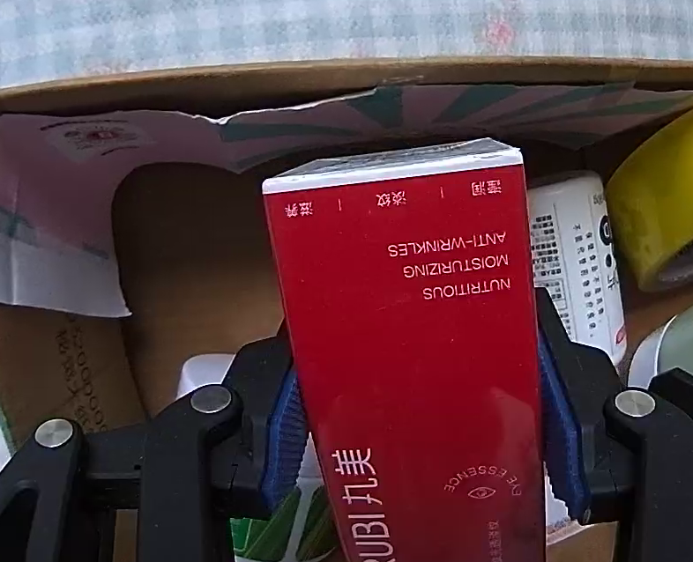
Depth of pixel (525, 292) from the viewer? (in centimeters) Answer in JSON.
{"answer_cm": 8.0}
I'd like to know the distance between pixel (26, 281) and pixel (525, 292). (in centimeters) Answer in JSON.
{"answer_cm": 11.8}
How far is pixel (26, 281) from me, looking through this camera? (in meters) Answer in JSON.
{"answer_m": 0.123}
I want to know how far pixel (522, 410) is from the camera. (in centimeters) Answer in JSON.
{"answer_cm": 8.6}
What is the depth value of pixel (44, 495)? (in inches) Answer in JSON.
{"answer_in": 2.5}
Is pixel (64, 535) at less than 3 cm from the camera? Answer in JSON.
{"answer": false}
